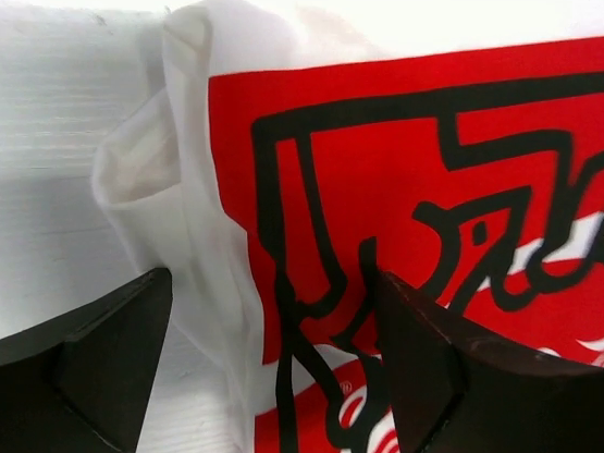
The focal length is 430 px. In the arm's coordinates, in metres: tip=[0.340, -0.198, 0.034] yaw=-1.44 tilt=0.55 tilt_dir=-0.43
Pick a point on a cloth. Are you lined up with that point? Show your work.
Cloth: pixel (428, 124)
Where the gripper would land: (270, 279)
Offset right in the picture ≈ 0.052 m
Offset up in the picture ≈ 0.052 m
Picture right, in the arm's axes = (cos(yaw), sin(yaw)) = (cos(-1.44), sin(-1.44)) = (0.130, -0.991)
Picture up, in the arm's axes = (-sin(yaw), cos(yaw)) = (0.991, 0.130)
Move = offset right * picture right + offset up * picture up = 0.052 * (0.130, -0.991) + 0.052 * (0.991, 0.130) = (0.058, -0.045) m
New position = tip + move = (0.340, -0.198) + (0.058, -0.045) = (0.398, -0.243) m
Length of the move = sqrt(0.058^2 + (-0.045)^2) = 0.073 m
Lined up (within 0.02 m)? 0.073 >= 0.02, so no
